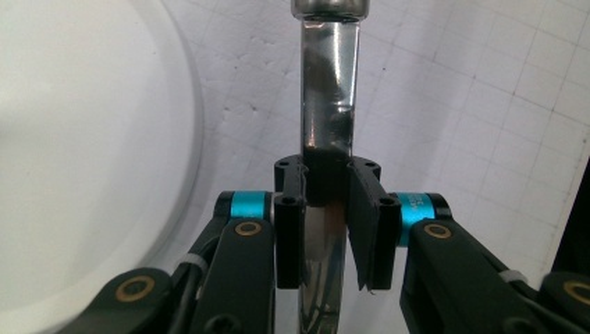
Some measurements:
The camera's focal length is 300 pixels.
pixel x=54, y=138 depth (from camera) (cm) ... 14
the shiny handle seen at x=327, y=125 depth (from camera) (cm) ... 9
pixel x=68, y=287 depth (from camera) (cm) ... 14
pixel x=269, y=63 depth (from camera) (cm) ... 16
pixel x=258, y=42 depth (from camera) (cm) ... 16
pixel x=479, y=251 depth (from camera) (cm) ... 6
proximity winner pixel x=530, y=170 vs pixel x=45, y=308 ... pixel x=45, y=308
pixel x=54, y=138 → pixel x=68, y=287 length (cm) ... 7
